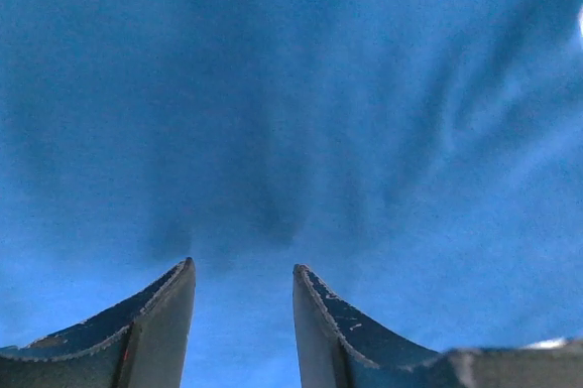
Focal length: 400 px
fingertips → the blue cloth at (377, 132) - 7.1 cm
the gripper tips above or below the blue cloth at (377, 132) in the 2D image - below
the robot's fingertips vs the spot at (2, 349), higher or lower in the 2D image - higher
